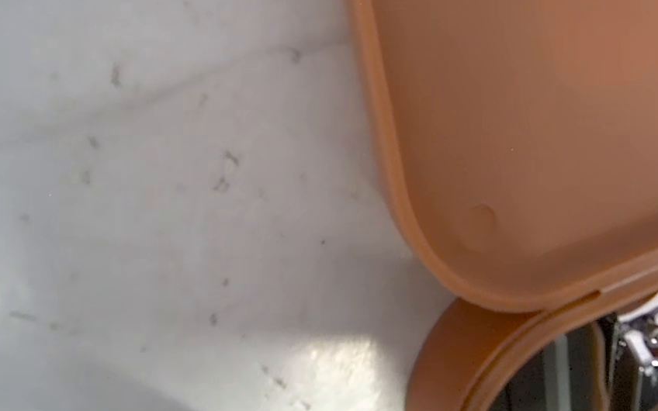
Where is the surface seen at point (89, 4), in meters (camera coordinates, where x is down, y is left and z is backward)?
(-0.025, 0.031, -0.077)

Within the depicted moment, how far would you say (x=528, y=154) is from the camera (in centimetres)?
9.0

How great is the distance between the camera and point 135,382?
3.76 inches

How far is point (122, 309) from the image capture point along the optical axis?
9.1 cm

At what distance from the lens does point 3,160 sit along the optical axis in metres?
0.080

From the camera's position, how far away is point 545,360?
99mm

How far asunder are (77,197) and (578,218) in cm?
8.5

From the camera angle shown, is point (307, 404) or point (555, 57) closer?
point (555, 57)

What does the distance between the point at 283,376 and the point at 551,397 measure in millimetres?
54

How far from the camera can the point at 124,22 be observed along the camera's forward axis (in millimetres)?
78

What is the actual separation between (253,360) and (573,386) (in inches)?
2.53

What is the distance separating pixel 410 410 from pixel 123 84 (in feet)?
0.256

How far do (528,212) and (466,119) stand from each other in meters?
0.021

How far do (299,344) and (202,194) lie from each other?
33 mm

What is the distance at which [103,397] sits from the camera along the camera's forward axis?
0.311 ft

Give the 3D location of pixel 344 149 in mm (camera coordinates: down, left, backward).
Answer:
(-9, -3, -91)

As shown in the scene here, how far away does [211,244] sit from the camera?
91mm

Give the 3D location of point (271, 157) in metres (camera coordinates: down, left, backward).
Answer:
(-0.007, 0.009, -0.089)

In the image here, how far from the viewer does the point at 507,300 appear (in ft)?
0.297

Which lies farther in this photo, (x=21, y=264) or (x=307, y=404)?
(x=307, y=404)
